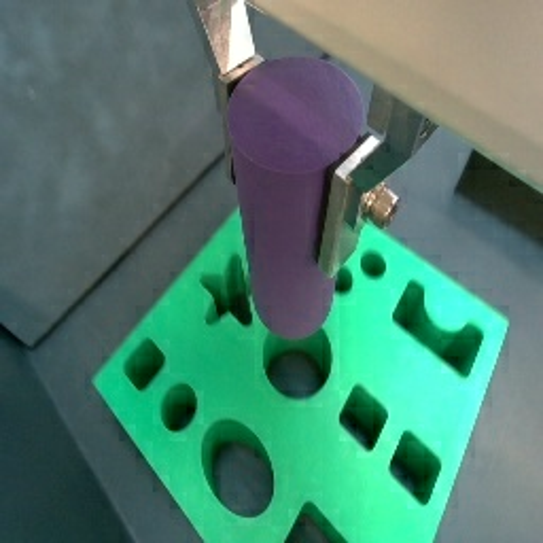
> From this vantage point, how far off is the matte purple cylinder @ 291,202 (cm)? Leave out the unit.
11.5
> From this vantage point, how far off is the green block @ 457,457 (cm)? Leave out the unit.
21.8
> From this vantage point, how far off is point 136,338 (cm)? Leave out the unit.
26.6
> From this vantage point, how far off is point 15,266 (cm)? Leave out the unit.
30.5
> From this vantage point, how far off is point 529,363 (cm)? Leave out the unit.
29.4
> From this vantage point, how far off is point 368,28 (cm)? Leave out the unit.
6.4
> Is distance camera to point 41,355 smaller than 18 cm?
No
